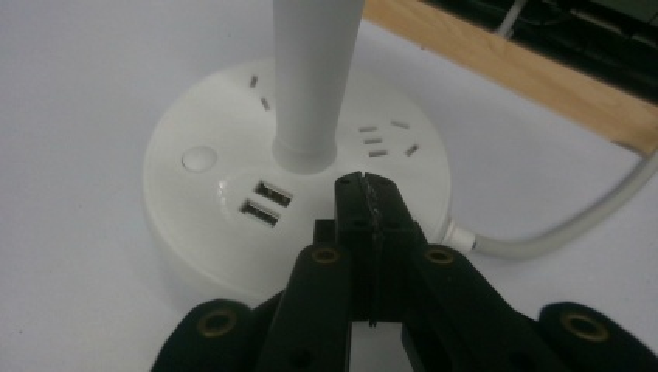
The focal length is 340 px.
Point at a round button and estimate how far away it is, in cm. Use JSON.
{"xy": [197, 158], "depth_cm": 12.0}
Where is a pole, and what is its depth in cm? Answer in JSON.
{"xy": [314, 86], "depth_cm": 7.7}
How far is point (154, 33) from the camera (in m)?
0.203
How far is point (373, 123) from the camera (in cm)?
14.0
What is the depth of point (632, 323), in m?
0.138
